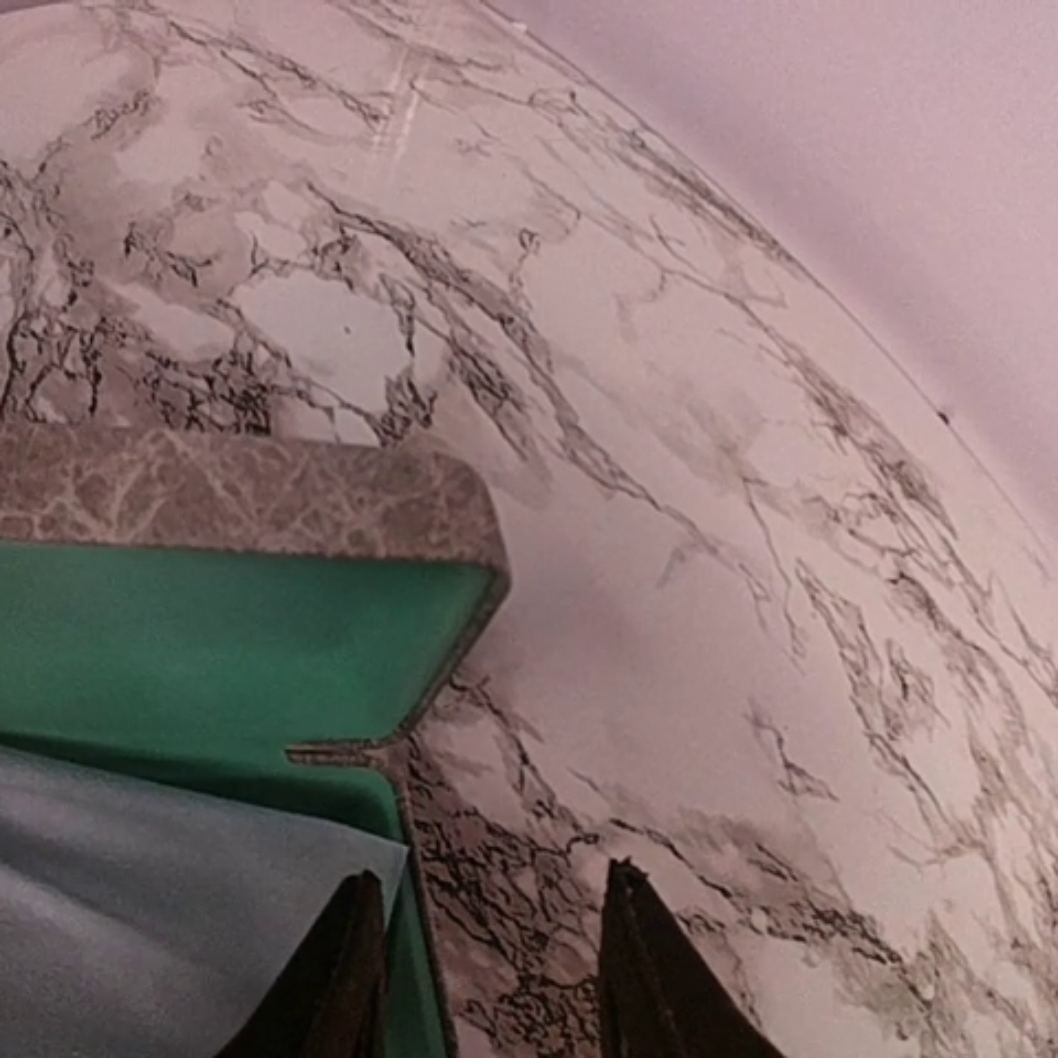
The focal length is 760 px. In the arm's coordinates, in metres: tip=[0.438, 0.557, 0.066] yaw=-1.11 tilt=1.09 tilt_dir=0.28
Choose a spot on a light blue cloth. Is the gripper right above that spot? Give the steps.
Light blue cloth: pixel (9, 904)
Going straight down, the gripper lands at: (410, 932)
Gap right in the image ≈ -0.075 m
Gap up in the image ≈ -0.005 m (measured in the arm's xy plane; from this camera angle, the point appears above the landing spot)
Image right, in the arm's axes = (cos(yaw), sin(yaw)) = (cos(-1.11), sin(-1.11)) = (0.445, -0.896)
Image up, in the arm's axes = (-sin(yaw), cos(yaw)) = (0.896, 0.445)
Move = gap right × image right + gap up × image up = -0.075 × (0.445, -0.896) + (-0.005) × (0.896, 0.445) = (-0.038, 0.065) m
New position = tip + move = (0.438, 0.557) + (-0.038, 0.065) = (0.400, 0.622) m
Length of the move = √((-0.038)² + 0.065²) = 0.075 m
Lined up (within 0.02 m)? 0.075 ≥ 0.02, so no
